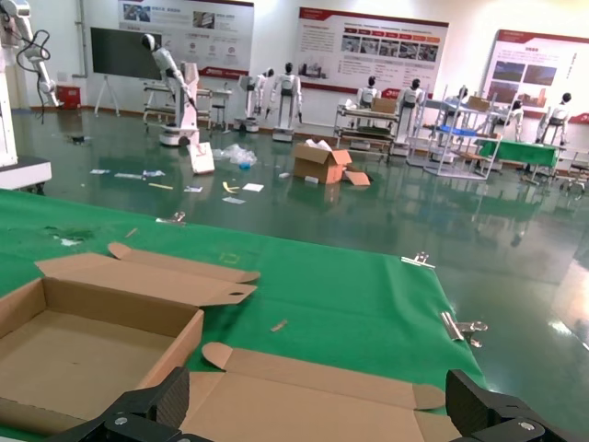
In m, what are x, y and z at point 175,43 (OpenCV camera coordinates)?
(-2.472, -3.666, 7.300)

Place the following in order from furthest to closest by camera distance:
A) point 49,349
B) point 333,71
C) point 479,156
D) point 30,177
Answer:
point 333,71
point 479,156
point 30,177
point 49,349

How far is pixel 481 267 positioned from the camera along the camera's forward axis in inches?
110.86

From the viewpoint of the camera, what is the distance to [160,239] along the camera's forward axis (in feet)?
2.599

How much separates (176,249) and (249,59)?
23.788 feet

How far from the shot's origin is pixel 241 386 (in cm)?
42.7

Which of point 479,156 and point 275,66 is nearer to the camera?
point 479,156

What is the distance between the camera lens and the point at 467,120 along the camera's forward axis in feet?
20.371

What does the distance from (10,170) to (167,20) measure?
5.910 metres

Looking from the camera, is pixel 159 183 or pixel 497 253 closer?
pixel 497 253

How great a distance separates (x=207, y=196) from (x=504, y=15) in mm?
6189

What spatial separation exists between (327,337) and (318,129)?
281.11 inches

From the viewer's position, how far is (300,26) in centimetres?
689.3

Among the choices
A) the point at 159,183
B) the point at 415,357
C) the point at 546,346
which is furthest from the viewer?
the point at 159,183

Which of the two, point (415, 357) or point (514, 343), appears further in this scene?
point (514, 343)

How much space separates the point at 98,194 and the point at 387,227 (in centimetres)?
267.8

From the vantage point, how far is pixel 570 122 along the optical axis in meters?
6.355

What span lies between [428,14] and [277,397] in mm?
7603

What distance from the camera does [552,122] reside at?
20.317ft

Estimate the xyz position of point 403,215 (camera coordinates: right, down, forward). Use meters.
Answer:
(1.136, -0.090, 3.830)

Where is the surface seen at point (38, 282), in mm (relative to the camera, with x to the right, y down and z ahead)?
(-361, 82, 498)

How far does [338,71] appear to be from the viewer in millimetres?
7021

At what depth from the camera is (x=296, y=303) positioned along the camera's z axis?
2.045 ft
